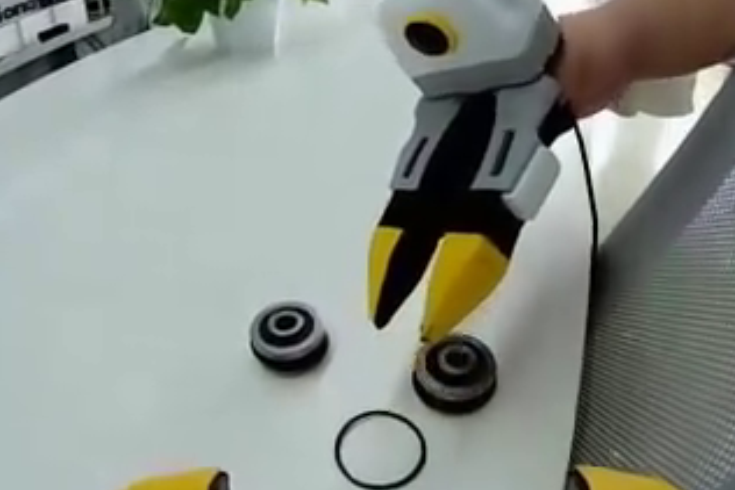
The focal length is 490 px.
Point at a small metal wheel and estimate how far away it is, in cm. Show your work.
Location: (454, 377)
Edge pixels: (412, 373), (496, 373)
Span in pixels = 496 - 412 = 84 px
Physical span ≈ 4.2 cm
Distance from the camera = focal length * physical span / span in pixels = 490 * 4.2 / 84 = 24.5 cm
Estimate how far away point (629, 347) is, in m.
0.28
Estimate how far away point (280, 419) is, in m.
0.24
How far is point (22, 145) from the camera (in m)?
0.55
